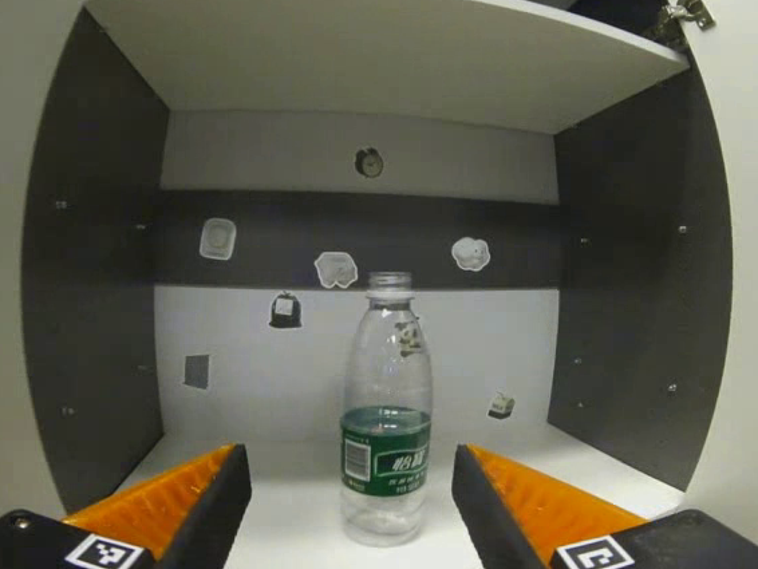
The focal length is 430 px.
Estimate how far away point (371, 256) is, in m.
0.466
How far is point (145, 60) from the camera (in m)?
0.312
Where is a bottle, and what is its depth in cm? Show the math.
Position in the image: (389, 374)
Opposite edges: (344, 405), (430, 412)
Size in pixels = sqrt((430 - 344)**2 + (412 - 405)**2) = 86 px
True size ~ 5.5 cm
Depth = focal length * true size / size in pixels = 430 * 5.5 / 86 = 27.5 cm
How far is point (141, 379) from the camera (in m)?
0.381
